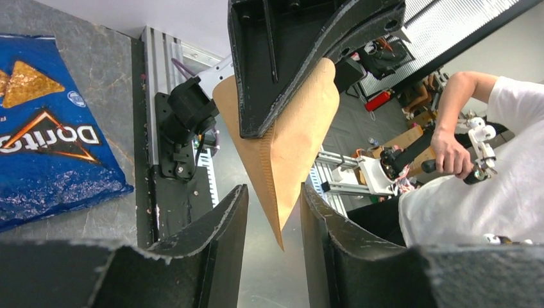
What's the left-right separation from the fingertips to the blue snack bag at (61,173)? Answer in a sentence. The lateral move that lines the hand up with the blue snack bag is 28.4cm to the left.
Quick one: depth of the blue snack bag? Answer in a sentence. The estimated depth of the blue snack bag from the camera is 36.5cm.
